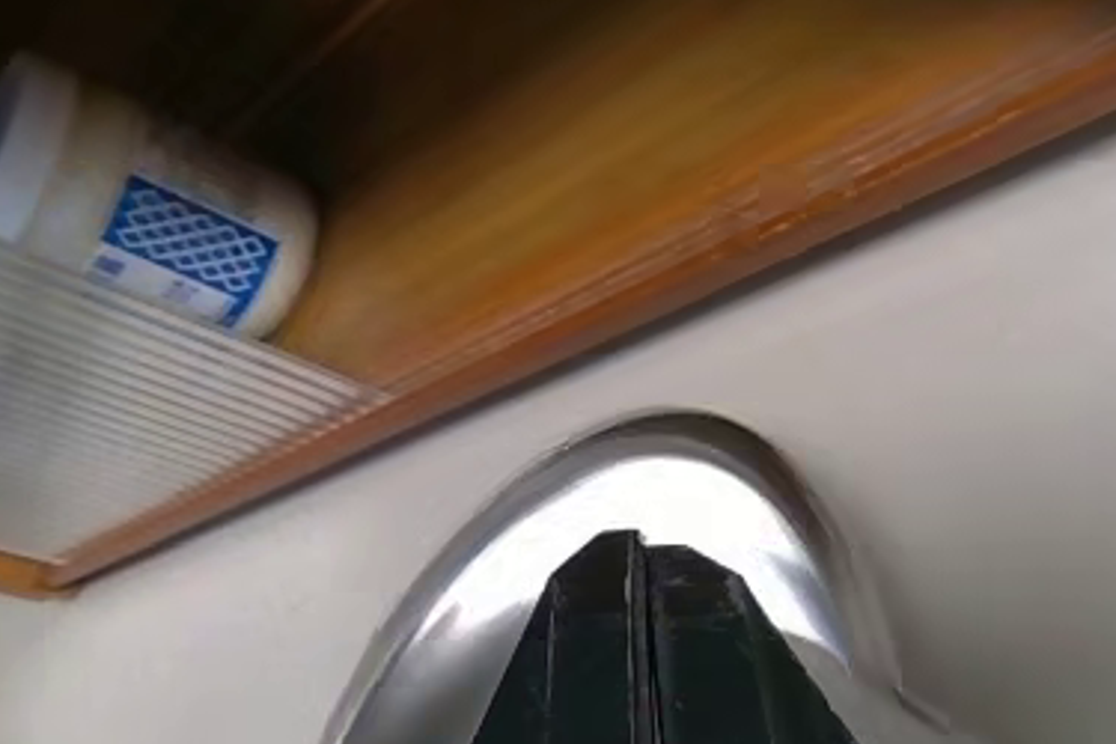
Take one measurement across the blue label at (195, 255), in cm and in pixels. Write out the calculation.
True span ≈ 4.9 cm
Edge pixels: (110, 217), (260, 284)
Span in pixels = √((260 − 110)² + (284 − 217)²) = 164 px
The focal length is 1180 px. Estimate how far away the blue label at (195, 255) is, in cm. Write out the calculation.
Distance from the camera = focal length × true span / span in pixels = 1180 × 4.9 / 164 = 35.3 cm
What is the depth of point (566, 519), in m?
0.209
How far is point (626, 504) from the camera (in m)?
0.197
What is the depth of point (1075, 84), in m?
0.187
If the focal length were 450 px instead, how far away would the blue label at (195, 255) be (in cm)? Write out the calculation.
Distance from the camera = focal length × true span / span in pixels = 450 × 4.9 / 164 = 13.4 cm
